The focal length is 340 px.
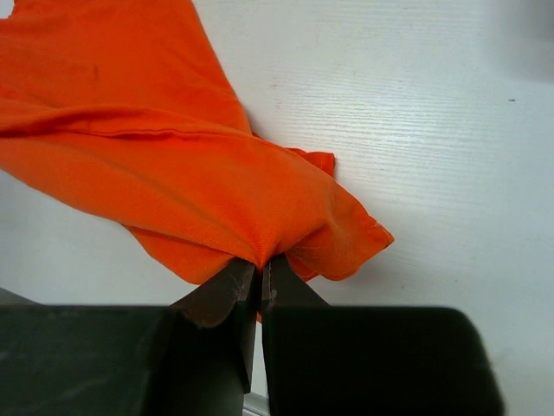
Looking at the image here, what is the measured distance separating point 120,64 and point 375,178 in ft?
1.003

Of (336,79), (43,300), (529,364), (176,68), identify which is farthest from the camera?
(43,300)

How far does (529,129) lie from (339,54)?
6.68 inches

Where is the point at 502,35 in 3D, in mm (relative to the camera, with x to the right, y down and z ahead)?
(181, -143, 270)

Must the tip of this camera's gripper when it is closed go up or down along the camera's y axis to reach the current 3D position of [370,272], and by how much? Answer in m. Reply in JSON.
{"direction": "down", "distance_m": 0.035}

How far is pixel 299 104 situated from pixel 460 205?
0.170 meters

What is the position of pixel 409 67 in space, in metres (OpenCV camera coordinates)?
(0.115, -0.127, 0.293)

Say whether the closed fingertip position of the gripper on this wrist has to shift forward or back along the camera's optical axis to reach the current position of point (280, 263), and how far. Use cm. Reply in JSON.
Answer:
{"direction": "back", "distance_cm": 3.7}

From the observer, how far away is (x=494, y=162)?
0.877ft

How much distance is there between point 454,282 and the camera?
0.273 meters

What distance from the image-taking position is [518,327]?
25.7 centimetres

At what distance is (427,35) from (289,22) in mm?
130

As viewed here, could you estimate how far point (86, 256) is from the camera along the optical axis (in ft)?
1.346

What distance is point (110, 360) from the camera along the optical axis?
0.030m

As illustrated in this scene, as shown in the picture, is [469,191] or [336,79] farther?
[336,79]

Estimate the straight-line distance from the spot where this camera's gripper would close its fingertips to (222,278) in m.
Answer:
0.052

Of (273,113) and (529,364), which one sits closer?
(529,364)

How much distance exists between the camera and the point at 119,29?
1.256 feet

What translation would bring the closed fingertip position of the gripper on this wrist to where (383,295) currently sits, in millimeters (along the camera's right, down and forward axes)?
(98, 55, 142)

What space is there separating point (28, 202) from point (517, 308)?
0.561m

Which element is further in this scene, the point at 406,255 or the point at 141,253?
the point at 141,253

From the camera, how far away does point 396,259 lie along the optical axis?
0.289m

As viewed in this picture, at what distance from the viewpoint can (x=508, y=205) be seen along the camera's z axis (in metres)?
0.263

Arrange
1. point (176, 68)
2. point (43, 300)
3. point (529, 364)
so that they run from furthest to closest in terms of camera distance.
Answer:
1. point (43, 300)
2. point (176, 68)
3. point (529, 364)

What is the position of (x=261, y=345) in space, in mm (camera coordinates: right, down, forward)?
(-2, 18, 47)

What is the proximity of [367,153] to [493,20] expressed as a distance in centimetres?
14.4

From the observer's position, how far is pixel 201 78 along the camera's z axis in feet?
1.169
